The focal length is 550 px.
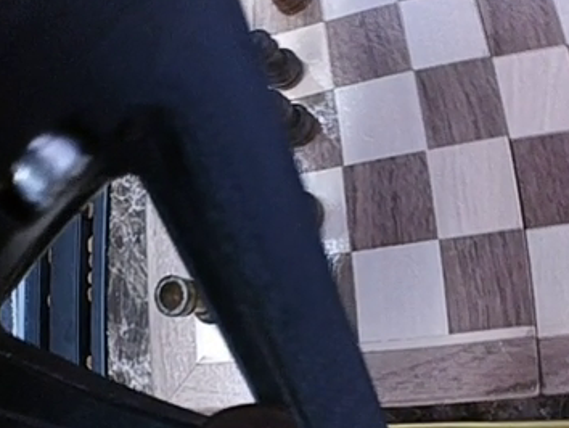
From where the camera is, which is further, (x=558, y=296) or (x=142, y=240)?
(x=142, y=240)

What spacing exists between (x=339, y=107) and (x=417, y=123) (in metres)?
0.029

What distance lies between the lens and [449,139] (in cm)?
17.9

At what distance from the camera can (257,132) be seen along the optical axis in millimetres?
47

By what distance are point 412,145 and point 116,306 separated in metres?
0.154

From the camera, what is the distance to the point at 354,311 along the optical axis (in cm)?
18.0

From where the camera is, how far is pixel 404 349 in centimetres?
17.0

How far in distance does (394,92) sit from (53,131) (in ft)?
0.549

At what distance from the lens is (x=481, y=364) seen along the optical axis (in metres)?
0.159

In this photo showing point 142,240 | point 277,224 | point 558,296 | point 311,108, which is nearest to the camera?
point 277,224

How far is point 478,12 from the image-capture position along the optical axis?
0.602ft

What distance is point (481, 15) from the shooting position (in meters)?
0.183

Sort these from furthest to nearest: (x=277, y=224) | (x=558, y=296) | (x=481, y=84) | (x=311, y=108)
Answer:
(x=311, y=108) > (x=481, y=84) > (x=558, y=296) > (x=277, y=224)

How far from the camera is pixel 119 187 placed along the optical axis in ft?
0.861

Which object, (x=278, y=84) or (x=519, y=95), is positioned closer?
(x=519, y=95)

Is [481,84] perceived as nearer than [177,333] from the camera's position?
Yes

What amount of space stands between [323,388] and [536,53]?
6.32 inches

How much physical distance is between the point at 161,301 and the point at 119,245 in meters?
0.091

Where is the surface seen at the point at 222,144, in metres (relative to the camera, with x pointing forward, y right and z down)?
(0.045, -0.005, -0.006)

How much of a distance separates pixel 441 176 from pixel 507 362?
0.208 feet

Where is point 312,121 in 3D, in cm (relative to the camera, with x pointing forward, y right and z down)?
(19.8, 1.0, -3.3)

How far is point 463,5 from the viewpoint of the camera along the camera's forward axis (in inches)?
7.34

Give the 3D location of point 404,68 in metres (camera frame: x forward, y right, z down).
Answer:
(0.191, 0.043, -0.052)
